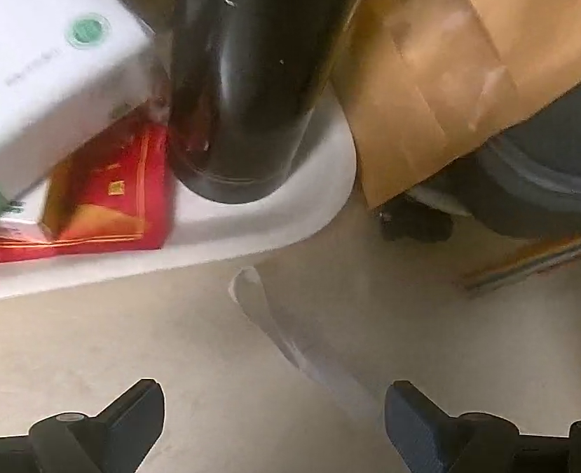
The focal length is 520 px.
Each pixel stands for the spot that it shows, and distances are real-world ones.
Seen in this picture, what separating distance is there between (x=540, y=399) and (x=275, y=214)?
0.562ft

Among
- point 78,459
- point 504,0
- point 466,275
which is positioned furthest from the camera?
point 466,275

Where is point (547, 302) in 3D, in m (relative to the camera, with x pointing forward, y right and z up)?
(0.273, 0.149, -0.036)

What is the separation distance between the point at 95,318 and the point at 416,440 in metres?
0.157

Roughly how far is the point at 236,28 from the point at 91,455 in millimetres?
141

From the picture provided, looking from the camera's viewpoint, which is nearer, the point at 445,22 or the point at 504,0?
the point at 504,0

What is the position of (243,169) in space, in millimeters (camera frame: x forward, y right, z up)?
(241, -22, 31)

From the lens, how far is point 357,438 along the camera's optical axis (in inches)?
8.68

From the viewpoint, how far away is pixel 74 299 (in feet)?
0.719

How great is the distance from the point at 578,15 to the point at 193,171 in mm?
188

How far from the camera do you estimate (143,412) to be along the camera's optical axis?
4.86 inches

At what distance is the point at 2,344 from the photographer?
0.202 meters

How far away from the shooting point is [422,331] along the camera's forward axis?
0.817ft

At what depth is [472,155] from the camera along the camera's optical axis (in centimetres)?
23.0

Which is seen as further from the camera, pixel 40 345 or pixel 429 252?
pixel 429 252

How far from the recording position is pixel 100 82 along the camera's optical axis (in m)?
0.175

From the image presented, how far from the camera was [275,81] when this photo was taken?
0.638 ft

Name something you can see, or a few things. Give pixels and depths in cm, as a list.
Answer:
- black flask (273, 15): 16.4 cm
- white tray (210, 232): 23.9 cm
- brown paper bag (525, 1): 19.5 cm
- red packet (112, 197): 22.9 cm
